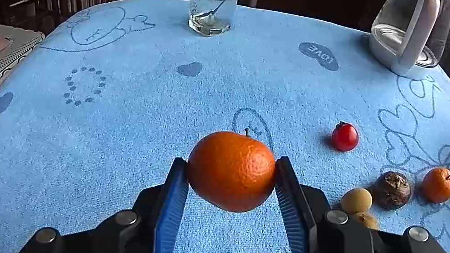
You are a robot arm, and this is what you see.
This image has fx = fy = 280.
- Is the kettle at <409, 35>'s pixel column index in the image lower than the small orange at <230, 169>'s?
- No.
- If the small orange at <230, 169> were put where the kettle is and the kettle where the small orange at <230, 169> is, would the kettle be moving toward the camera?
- Yes.
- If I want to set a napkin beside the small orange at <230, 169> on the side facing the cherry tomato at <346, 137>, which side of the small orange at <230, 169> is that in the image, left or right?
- Right.
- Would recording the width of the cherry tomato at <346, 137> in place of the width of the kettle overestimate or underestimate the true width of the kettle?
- Underestimate.
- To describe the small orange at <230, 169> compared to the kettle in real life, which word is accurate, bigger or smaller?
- Smaller.
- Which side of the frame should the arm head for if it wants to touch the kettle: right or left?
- Right.
